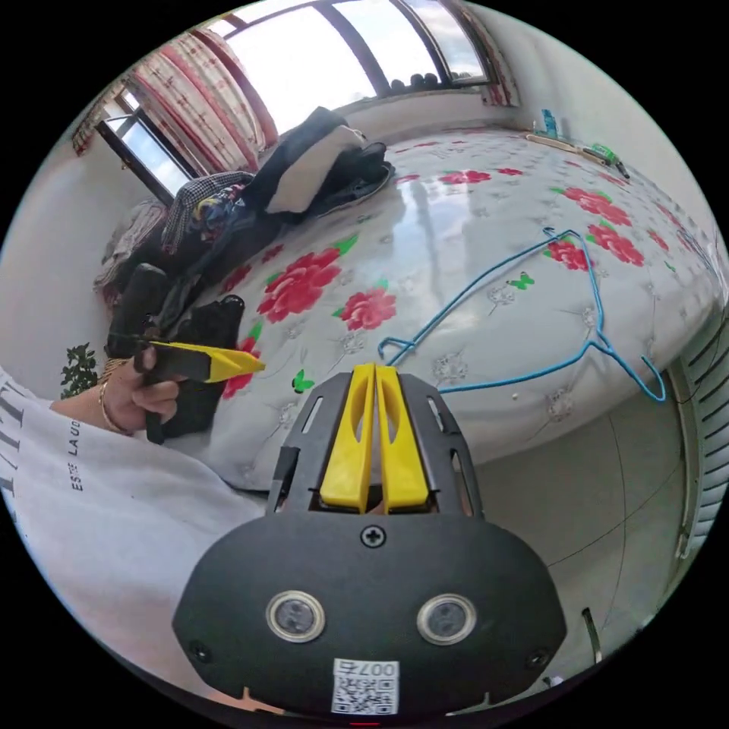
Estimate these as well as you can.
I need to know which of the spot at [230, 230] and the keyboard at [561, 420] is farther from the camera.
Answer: not found
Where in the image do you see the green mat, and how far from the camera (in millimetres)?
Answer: green mat not visible
